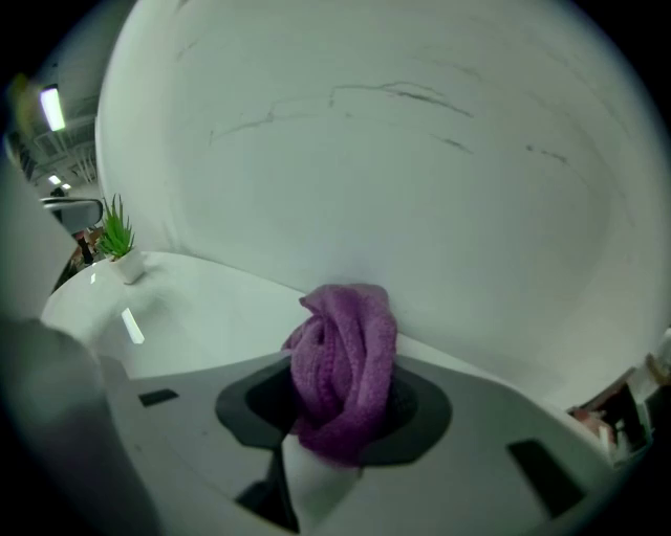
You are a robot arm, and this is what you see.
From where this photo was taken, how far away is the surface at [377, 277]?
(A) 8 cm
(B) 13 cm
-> B
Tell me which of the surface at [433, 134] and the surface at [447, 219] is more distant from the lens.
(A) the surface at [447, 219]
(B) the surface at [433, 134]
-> A
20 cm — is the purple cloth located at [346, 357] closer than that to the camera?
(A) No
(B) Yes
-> B
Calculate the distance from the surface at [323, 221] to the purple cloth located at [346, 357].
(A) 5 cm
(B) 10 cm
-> B
